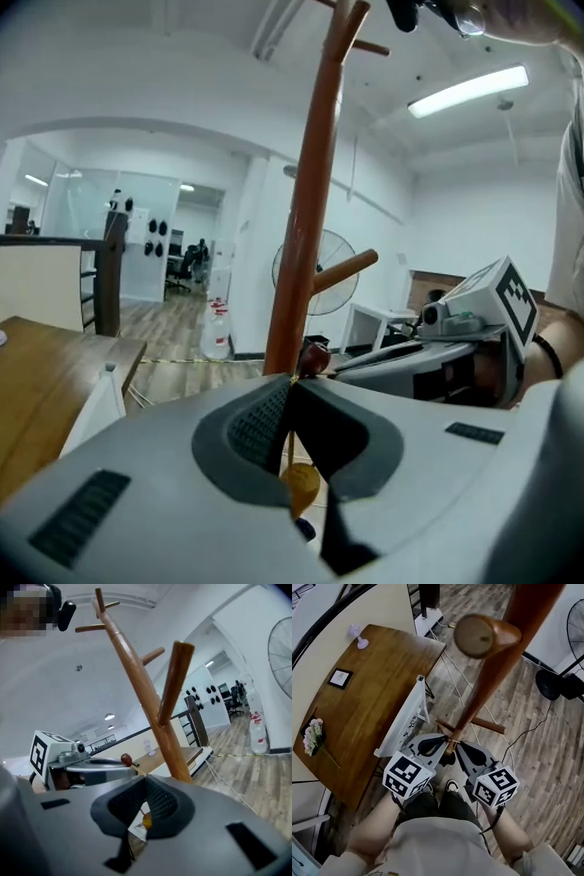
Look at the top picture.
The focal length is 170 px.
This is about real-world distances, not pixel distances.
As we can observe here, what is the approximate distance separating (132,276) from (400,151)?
5088 mm

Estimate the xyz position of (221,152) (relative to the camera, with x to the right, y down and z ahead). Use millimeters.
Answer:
(-1371, -2722, 2721)

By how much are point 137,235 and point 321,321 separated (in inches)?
137.09

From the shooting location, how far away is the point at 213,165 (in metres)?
2.733

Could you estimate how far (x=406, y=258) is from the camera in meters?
2.588

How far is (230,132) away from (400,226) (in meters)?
2.707

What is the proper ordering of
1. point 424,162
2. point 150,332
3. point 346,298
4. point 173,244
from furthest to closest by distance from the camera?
point 173,244 → point 424,162 → point 150,332 → point 346,298

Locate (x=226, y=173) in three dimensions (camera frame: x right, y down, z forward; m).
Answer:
(-1.259, -2.333, 2.887)

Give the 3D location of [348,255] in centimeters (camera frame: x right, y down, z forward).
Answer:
(52.4, -33.1, 155.3)

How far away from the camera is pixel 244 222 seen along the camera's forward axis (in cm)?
213.8

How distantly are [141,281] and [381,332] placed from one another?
4.026 m

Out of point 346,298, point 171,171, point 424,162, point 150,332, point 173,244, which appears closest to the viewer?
point 346,298

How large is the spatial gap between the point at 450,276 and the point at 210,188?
14.428 ft

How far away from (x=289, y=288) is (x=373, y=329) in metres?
2.966

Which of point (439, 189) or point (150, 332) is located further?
point (439, 189)

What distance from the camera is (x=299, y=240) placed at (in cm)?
14.6

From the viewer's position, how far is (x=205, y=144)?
254.0 cm

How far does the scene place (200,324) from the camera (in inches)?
95.21

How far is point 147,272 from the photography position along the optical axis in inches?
106.07

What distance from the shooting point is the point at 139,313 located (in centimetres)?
217.9

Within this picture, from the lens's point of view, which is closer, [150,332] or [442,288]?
[150,332]

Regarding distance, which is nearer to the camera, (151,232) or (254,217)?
(254,217)

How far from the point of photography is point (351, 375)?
0.362 feet
